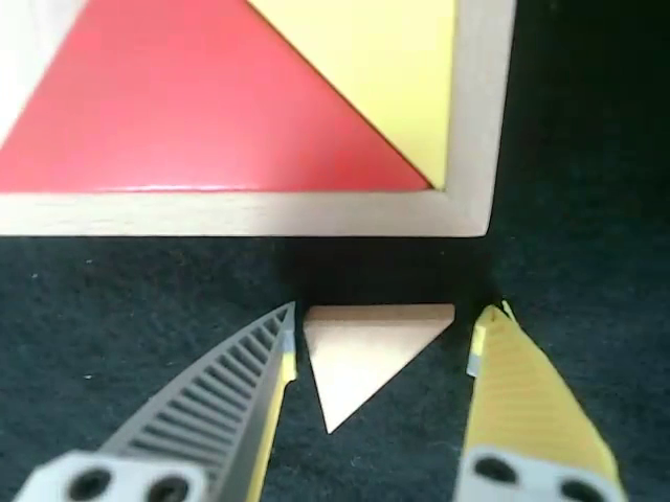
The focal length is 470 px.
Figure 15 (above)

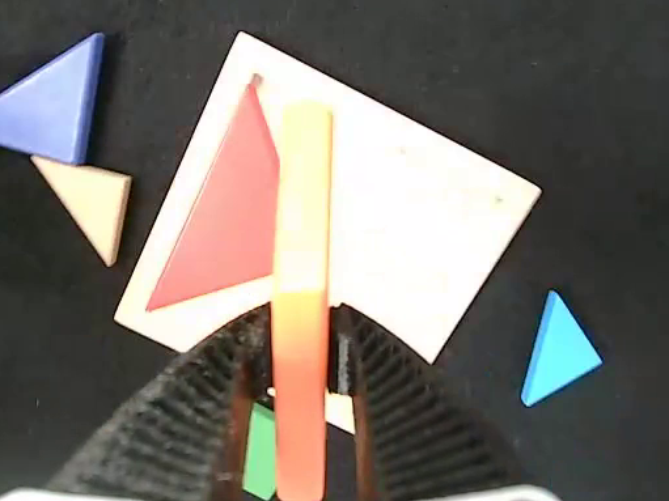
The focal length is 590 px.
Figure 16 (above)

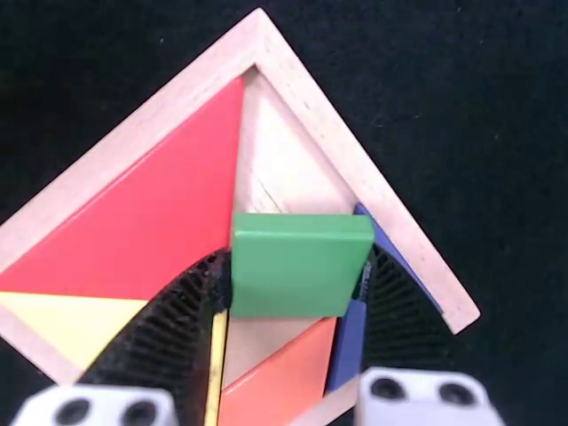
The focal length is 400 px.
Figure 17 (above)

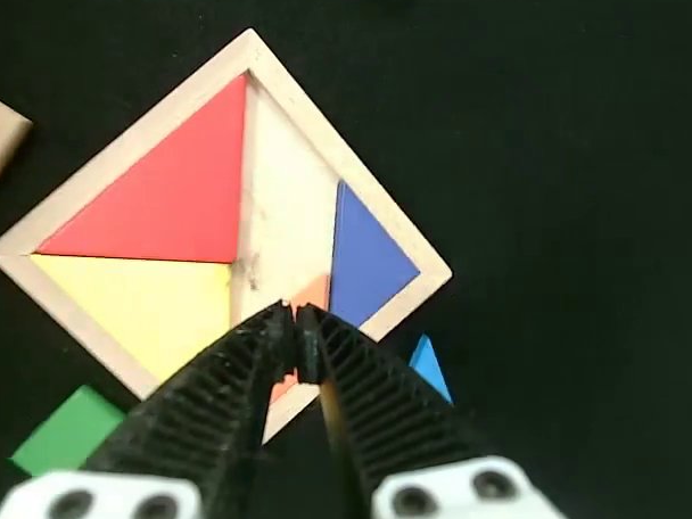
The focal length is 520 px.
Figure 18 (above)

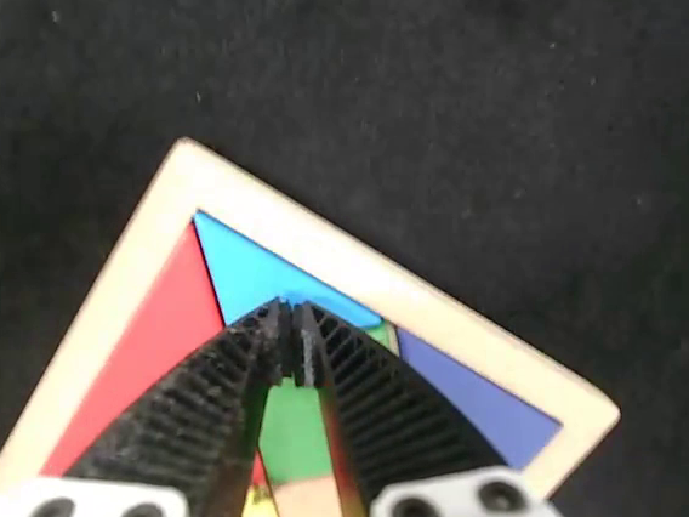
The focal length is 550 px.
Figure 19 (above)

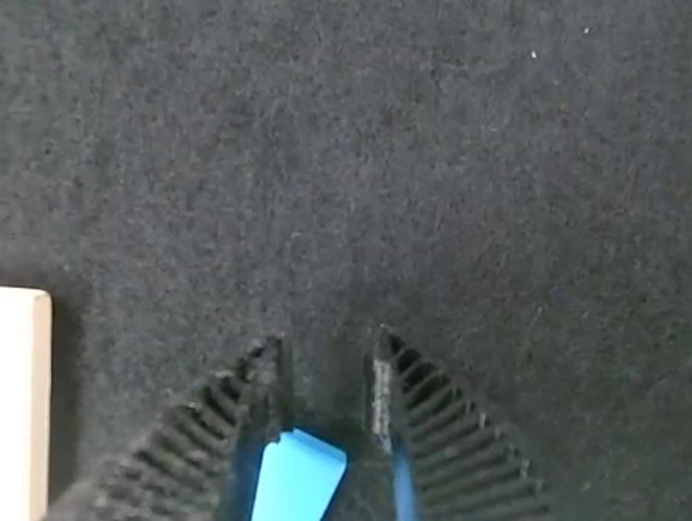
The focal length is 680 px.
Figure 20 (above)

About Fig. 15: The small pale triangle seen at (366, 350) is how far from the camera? roughly 4.6 inches
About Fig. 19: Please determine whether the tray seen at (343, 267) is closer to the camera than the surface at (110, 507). no
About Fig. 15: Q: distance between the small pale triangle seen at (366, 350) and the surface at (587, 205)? roughly 2.3 inches
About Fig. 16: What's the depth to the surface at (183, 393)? roughly 3.9 inches
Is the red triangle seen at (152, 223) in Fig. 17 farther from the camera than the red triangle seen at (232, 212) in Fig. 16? no
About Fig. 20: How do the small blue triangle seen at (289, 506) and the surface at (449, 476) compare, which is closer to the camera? the surface at (449, 476)
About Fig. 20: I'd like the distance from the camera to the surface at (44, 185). roughly 5.4 inches
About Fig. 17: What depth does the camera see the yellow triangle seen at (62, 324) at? roughly 5.1 inches
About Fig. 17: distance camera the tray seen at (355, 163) roughly 5.0 inches
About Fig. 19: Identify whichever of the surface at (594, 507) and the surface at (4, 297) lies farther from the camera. the surface at (594, 507)
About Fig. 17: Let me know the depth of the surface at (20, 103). roughly 4.5 inches
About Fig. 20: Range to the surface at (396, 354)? roughly 4.7 inches
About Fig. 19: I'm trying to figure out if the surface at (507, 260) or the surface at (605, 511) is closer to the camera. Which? the surface at (507, 260)
